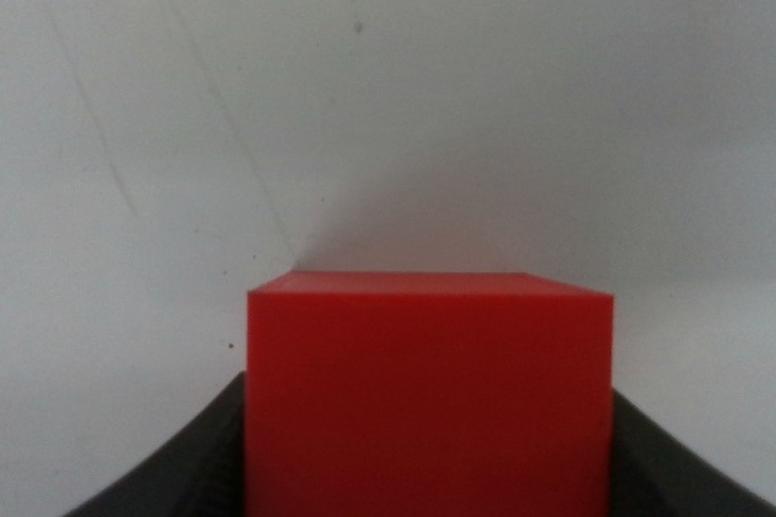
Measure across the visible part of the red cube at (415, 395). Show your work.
Real size ≈ 5.3 cm
Edge pixels: (246, 395), (610, 395)
Size in pixels = 610 - 246 = 364 px
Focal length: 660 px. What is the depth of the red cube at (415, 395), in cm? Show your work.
Depth = focal length · real size / size in pixels = 660 · 5.3 / 364 = 9.6 cm
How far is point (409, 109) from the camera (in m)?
0.135
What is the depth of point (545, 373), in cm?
9.4
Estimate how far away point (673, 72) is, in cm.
13.7
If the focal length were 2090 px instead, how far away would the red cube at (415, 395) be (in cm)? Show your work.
Depth = focal length · real size / size in pixels = 2090 · 5.3 / 364 = 30.4 cm
